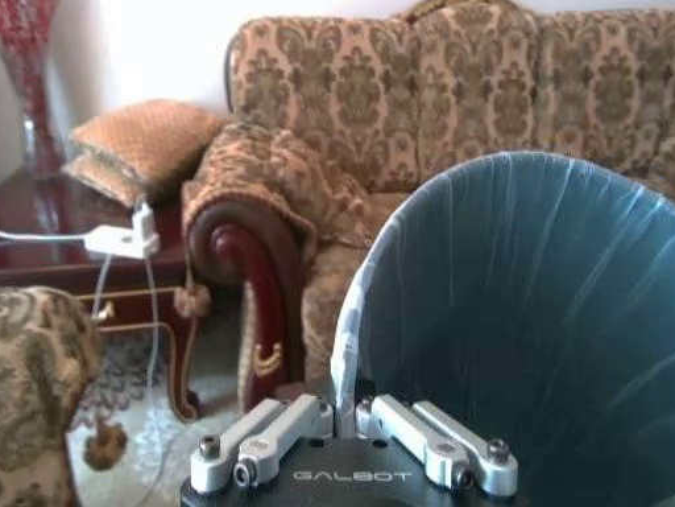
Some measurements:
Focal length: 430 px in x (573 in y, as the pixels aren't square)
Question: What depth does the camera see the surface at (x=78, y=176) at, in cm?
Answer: Around 156.2 centimeters

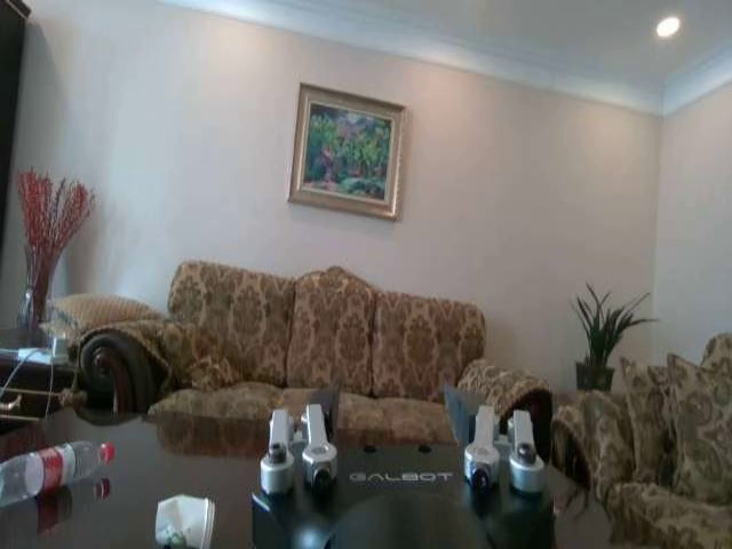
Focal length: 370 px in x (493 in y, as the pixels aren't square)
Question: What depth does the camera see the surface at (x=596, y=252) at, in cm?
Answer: Around 301.8 centimeters

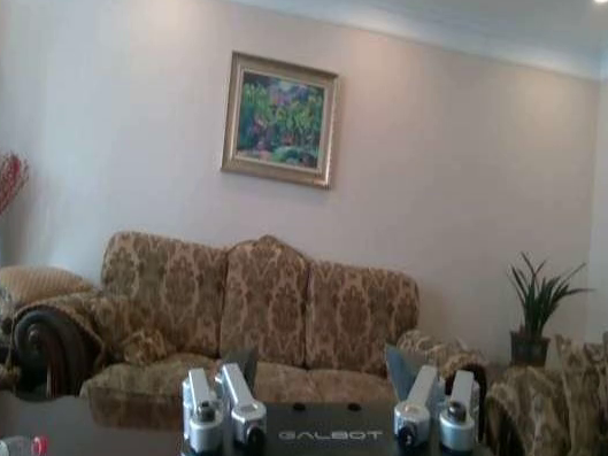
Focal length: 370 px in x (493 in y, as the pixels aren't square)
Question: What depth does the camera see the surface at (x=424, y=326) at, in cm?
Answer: Around 281.9 centimeters

